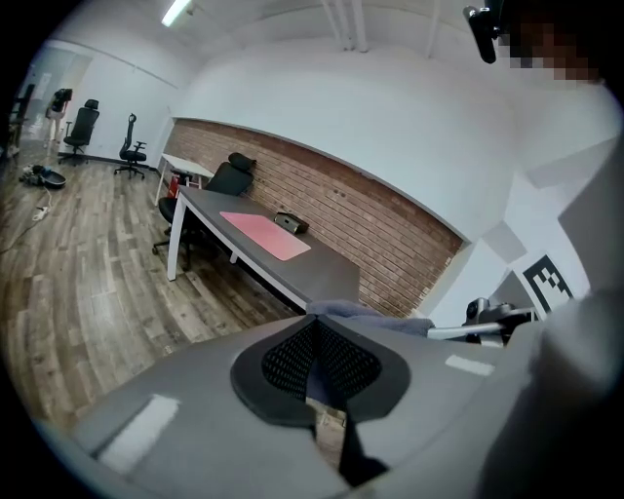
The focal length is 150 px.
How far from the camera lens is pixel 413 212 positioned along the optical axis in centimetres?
102.2

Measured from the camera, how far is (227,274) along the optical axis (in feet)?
4.461

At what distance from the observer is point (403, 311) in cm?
111.7

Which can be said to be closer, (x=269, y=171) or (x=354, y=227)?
(x=354, y=227)

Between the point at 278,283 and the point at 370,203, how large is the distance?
0.969m

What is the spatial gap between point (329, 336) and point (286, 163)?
1.517m

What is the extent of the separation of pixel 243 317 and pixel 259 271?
79.9 cm

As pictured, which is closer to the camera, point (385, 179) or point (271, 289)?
point (385, 179)

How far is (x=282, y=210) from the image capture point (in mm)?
1358

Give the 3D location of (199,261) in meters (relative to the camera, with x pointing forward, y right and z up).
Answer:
(1.258, -1.162, -0.154)

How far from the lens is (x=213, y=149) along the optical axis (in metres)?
1.614

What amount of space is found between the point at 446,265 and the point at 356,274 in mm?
805

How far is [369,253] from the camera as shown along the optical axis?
3.827 ft

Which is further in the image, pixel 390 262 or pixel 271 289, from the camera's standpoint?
pixel 271 289

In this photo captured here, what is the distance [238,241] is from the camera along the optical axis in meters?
0.555

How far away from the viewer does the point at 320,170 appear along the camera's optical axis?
3.972 feet

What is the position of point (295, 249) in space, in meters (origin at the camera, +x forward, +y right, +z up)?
(0.805, -0.103, -0.014)
